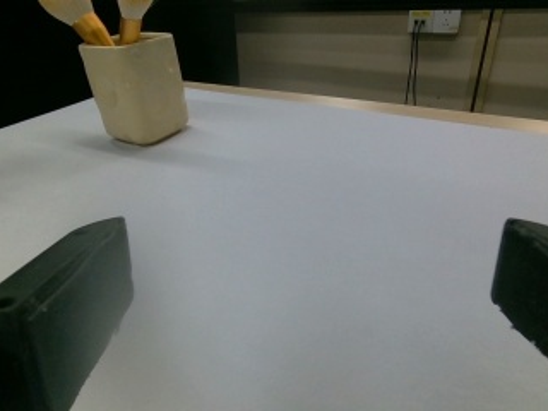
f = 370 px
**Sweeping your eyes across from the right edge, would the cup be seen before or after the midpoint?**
After.

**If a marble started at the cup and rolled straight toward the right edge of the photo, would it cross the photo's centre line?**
Yes.

